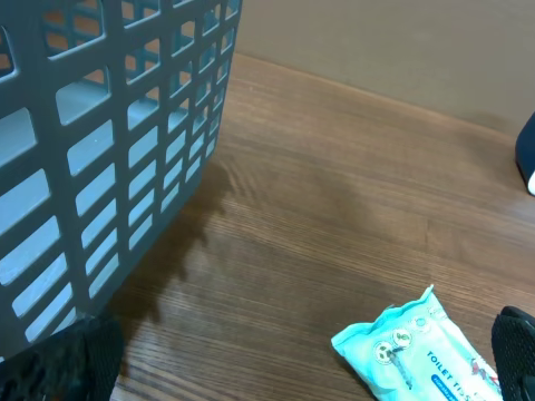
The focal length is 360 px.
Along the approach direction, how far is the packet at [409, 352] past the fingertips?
0.090 metres
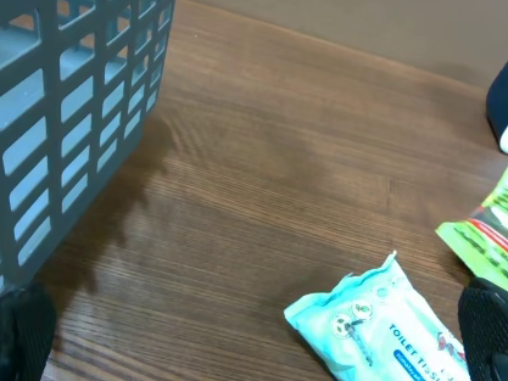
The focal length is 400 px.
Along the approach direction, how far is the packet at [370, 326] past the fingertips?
0.087 metres
